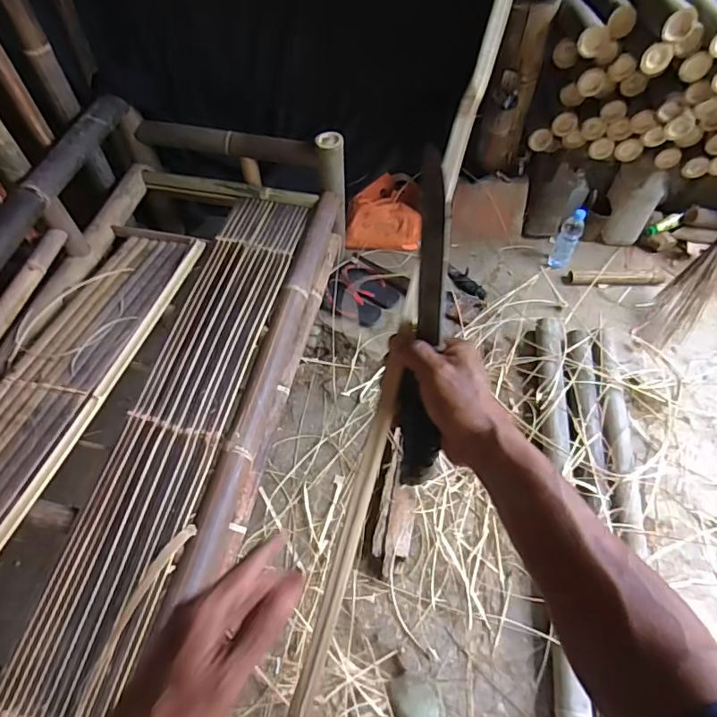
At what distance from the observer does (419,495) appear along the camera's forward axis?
131.9 cm

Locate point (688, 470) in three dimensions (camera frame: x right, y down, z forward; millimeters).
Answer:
(870, 296, 1344)

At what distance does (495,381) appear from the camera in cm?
149.1

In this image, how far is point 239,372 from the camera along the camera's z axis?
1.18m

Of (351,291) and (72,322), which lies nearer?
(72,322)

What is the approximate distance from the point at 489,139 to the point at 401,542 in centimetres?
114.5

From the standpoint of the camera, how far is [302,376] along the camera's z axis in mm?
1546

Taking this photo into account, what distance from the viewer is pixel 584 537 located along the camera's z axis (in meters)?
0.35

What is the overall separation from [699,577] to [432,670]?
2.231ft

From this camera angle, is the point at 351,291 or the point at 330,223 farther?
the point at 351,291

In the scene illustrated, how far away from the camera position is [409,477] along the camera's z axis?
454mm

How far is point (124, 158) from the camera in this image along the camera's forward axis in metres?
1.46

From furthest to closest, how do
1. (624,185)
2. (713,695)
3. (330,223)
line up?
(624,185) > (330,223) > (713,695)

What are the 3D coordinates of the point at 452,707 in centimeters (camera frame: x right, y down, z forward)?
(20.6, 76.1, 111.2)

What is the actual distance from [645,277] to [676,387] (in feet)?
1.22

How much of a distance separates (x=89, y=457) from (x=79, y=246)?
1.813ft

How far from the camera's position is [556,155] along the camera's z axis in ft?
4.90

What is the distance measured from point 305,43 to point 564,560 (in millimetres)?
1723

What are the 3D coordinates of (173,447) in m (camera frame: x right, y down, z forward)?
(-0.393, 0.190, 1.087)

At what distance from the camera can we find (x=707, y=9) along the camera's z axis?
1078 mm

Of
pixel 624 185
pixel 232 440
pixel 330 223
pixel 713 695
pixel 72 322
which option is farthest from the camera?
pixel 624 185

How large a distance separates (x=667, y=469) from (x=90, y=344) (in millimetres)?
1486

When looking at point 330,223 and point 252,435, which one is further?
point 330,223
